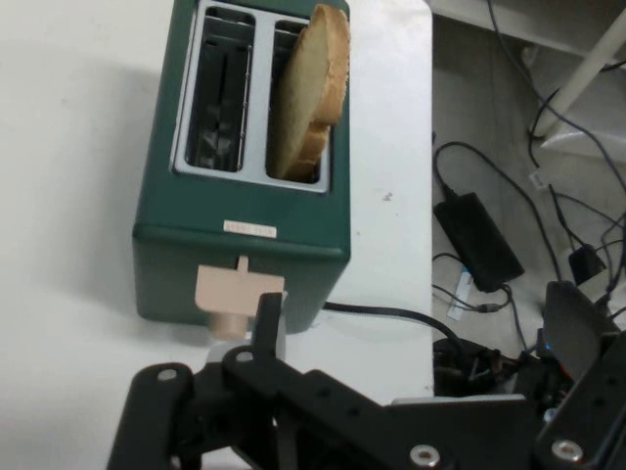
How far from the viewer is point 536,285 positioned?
4.137ft

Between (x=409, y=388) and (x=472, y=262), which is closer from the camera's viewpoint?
(x=409, y=388)

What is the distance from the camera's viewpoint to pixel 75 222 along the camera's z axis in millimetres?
483

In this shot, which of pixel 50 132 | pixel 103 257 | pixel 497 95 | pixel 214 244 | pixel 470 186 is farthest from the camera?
pixel 497 95

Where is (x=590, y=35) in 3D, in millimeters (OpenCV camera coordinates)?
(608, -437, 1312)

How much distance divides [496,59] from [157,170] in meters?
1.40

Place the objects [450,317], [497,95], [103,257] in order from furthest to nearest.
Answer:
[497,95] > [450,317] > [103,257]

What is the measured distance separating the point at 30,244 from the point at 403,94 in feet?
1.28

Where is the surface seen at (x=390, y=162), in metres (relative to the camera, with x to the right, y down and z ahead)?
(0.077, -0.072, 0.588)

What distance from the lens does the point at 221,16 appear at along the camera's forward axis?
17.09 inches

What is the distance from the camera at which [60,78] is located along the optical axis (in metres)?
0.54

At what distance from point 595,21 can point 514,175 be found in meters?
0.38

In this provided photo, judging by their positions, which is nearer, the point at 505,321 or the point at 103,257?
the point at 103,257

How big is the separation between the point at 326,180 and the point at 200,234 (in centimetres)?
8.6

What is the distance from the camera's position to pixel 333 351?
1.600ft

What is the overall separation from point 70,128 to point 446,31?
1257mm

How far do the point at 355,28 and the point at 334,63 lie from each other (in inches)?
13.67

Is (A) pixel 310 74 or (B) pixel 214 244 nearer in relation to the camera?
(B) pixel 214 244

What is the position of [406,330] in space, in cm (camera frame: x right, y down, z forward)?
(8.0, 8.3, 51.0)

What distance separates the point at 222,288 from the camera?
13.19 inches

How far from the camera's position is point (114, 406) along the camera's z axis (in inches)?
16.94

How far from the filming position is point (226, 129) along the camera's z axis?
0.48 m

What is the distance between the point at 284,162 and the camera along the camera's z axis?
1.305ft
